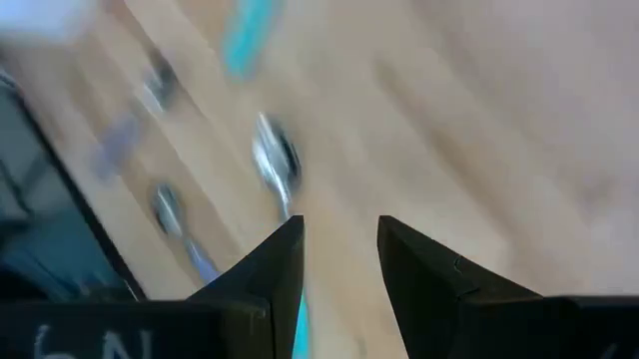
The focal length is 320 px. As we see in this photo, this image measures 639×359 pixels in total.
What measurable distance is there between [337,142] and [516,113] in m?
0.115

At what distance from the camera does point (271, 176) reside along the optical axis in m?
0.256

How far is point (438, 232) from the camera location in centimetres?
22.0

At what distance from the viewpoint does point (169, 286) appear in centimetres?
32.5

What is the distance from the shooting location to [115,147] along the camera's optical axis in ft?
1.085

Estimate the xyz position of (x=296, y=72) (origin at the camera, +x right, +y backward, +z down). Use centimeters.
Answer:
(-1.6, -24.6, -7.9)

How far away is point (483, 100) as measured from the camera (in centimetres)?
20.1

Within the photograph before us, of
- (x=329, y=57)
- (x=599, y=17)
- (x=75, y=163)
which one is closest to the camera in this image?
(x=599, y=17)

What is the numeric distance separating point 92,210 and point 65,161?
0.222 ft

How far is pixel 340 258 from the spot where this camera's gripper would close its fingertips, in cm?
14.8

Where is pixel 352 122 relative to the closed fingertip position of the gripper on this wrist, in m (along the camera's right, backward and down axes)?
(0.015, -0.125, -0.058)

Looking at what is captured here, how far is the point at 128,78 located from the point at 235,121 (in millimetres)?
132

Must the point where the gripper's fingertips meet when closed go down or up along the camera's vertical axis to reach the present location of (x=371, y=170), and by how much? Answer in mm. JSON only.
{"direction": "up", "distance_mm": 23}

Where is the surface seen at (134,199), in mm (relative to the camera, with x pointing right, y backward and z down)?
(-186, -329, 24)

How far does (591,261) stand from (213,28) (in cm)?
31.4

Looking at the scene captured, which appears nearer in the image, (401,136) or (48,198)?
(401,136)

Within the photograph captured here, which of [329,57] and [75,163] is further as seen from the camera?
[75,163]

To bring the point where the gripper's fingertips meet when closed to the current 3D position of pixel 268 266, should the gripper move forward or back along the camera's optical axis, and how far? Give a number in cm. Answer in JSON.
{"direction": "back", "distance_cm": 4.0}

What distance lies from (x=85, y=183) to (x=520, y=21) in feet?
1.388

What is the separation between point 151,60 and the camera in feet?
0.984

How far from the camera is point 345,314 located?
0.832 ft

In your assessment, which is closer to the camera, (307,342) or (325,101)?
(325,101)

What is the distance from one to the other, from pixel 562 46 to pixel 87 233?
1.495ft

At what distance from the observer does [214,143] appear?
11.13 inches

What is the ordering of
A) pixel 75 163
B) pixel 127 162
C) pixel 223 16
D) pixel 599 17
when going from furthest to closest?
1. pixel 75 163
2. pixel 127 162
3. pixel 223 16
4. pixel 599 17

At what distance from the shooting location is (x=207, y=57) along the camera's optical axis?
10.85 inches

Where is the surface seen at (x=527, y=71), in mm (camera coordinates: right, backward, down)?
(125, -190, -62)
